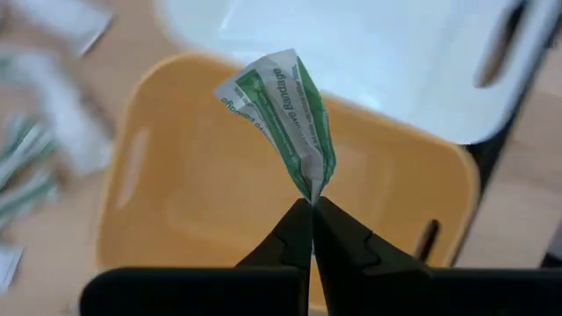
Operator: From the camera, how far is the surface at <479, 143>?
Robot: ~0.251 m
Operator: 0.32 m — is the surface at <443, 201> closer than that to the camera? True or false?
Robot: true
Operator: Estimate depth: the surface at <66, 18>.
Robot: ~0.190 m
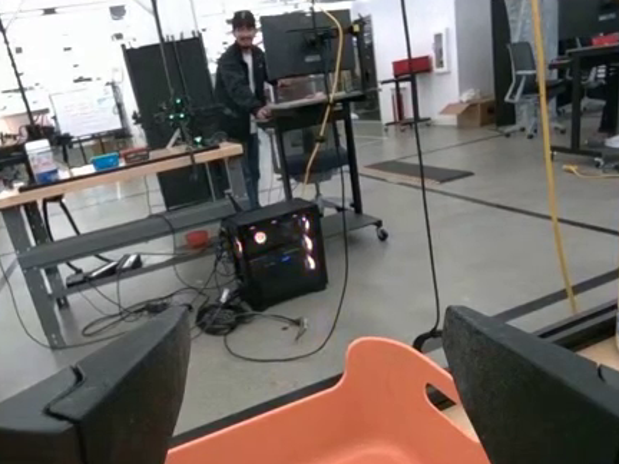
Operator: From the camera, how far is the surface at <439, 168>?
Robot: ~3.767 m
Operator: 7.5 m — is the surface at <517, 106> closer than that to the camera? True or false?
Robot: true
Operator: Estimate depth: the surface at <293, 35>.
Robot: ~2.192 m
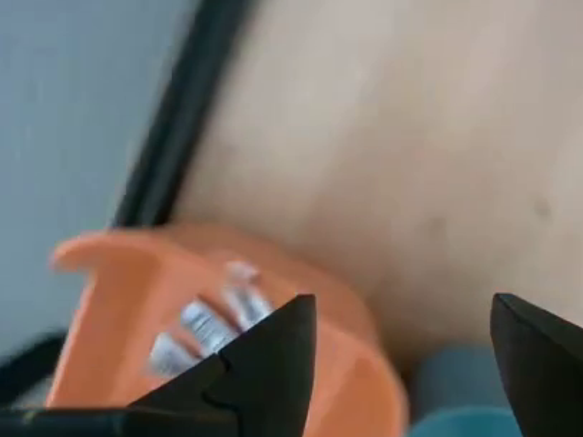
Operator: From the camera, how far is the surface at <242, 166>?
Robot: ~0.233 m
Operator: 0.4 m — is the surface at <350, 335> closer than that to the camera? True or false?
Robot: true
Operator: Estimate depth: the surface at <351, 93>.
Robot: ~0.214 m
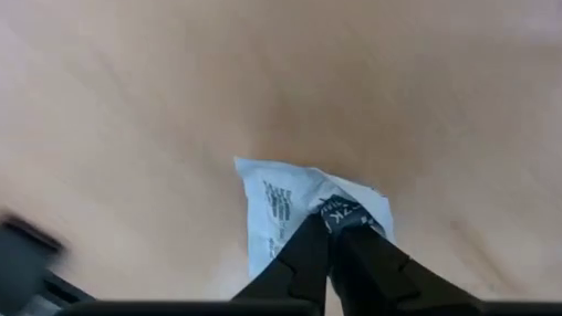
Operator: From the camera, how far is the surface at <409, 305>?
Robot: ~0.054 m
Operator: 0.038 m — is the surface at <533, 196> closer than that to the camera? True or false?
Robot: false
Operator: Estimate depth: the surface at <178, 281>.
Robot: ~0.112 m
